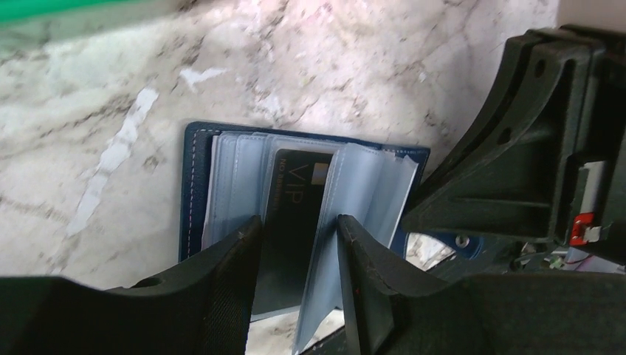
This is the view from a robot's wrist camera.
Along the approach axis only, how far from the fingertips to the black card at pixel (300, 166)?
Answer: 0.9 inches forward.
Does the direction the gripper faces take it within 1 inch of the black card?
Answer: Yep.
